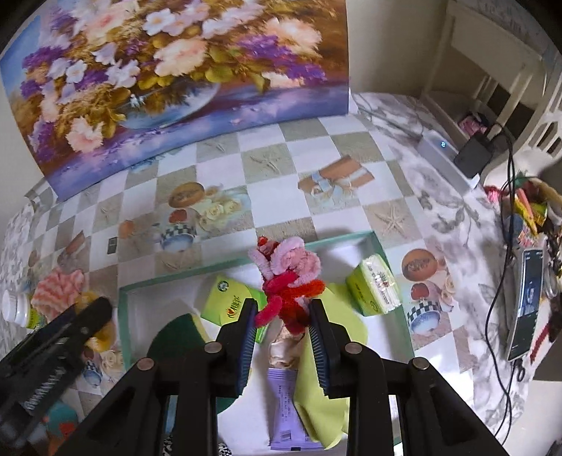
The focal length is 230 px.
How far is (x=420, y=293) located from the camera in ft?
0.721

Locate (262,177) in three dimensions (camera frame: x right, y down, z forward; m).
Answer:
(-0.024, -0.067, 0.292)

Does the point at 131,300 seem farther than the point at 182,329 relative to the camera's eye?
Yes

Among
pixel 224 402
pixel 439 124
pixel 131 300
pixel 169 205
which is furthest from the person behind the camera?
pixel 439 124

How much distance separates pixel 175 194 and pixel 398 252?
0.985ft

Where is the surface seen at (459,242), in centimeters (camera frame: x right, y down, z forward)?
(24.8, 1.5, 24.3)

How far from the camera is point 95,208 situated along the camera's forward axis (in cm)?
29.5

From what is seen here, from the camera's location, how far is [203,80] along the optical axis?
262mm

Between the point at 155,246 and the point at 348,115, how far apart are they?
363 mm

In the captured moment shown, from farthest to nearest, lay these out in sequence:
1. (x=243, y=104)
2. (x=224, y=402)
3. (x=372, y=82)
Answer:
1. (x=372, y=82)
2. (x=243, y=104)
3. (x=224, y=402)

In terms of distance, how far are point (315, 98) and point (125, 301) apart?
0.388 meters

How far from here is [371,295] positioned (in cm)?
16.7

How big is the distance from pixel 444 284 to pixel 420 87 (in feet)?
1.533

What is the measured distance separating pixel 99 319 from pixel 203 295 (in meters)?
0.125

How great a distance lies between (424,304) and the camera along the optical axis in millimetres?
214

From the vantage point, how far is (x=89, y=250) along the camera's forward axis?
0.262 meters

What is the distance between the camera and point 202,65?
0.801 ft

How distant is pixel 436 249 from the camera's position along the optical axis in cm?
24.1

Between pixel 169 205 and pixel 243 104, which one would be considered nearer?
pixel 169 205

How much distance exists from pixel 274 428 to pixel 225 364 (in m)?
0.170

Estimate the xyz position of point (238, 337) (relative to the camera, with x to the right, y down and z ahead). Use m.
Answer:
(-0.016, 0.042, 0.080)

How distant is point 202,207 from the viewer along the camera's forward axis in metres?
0.278

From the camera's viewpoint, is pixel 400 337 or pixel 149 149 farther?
pixel 149 149
